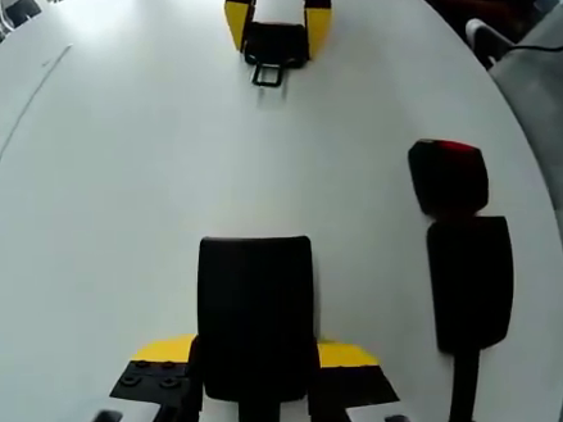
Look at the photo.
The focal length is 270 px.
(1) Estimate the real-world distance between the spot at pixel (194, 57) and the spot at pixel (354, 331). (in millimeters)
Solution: about 251 millimeters
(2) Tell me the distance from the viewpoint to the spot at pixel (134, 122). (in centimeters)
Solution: about 18 centimeters
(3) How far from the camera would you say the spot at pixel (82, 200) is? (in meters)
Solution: about 0.15 meters
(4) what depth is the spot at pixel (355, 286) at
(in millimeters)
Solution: about 140 millimeters
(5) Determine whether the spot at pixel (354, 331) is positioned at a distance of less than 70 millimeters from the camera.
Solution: no
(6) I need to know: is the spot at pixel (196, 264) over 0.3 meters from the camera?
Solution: no
